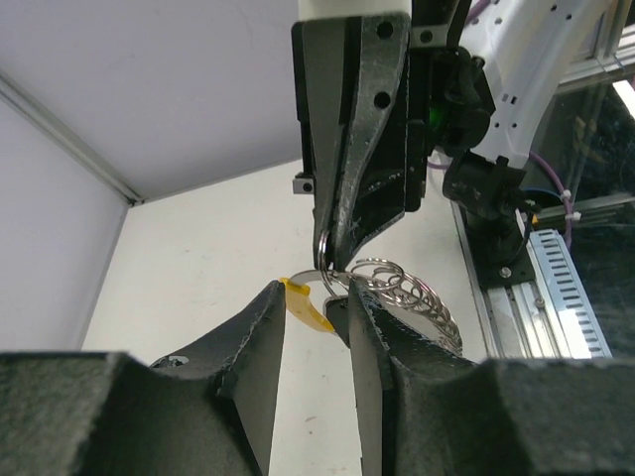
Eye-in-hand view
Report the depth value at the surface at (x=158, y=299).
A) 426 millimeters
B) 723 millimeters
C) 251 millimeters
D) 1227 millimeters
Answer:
B)
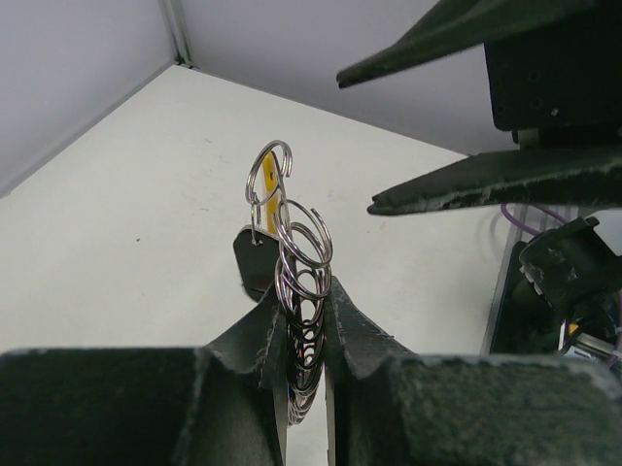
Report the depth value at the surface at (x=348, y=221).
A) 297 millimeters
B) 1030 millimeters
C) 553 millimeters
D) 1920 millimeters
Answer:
C)
